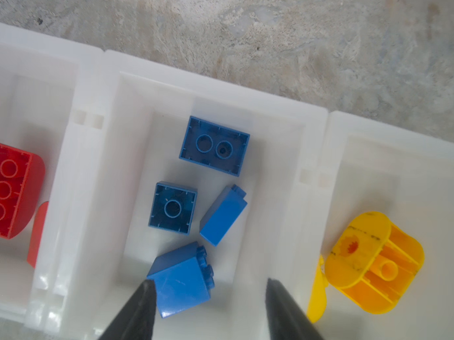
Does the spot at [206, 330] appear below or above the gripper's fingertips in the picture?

below

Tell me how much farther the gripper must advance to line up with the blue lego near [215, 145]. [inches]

3.9 inches

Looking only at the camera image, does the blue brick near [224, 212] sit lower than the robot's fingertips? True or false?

false

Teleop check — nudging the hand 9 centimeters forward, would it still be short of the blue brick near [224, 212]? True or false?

false

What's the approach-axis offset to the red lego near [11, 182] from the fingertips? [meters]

0.088 meters

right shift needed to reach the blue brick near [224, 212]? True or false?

true

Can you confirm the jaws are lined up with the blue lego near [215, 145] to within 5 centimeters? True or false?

true

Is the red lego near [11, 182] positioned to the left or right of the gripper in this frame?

left

